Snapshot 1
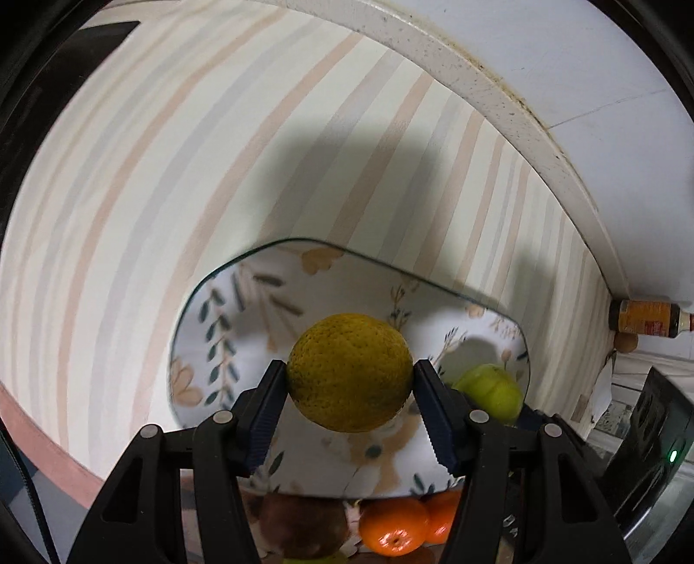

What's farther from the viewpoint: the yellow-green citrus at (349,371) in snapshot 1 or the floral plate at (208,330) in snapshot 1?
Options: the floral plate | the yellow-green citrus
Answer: the floral plate
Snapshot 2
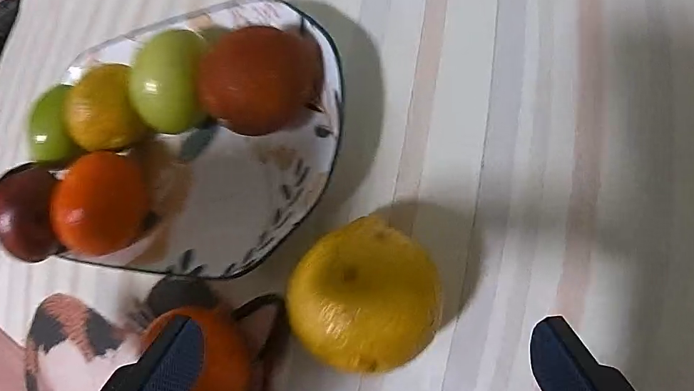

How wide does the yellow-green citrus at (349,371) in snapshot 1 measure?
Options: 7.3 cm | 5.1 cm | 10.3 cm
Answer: 5.1 cm
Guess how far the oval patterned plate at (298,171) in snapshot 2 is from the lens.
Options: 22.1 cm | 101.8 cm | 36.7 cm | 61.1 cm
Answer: 22.1 cm
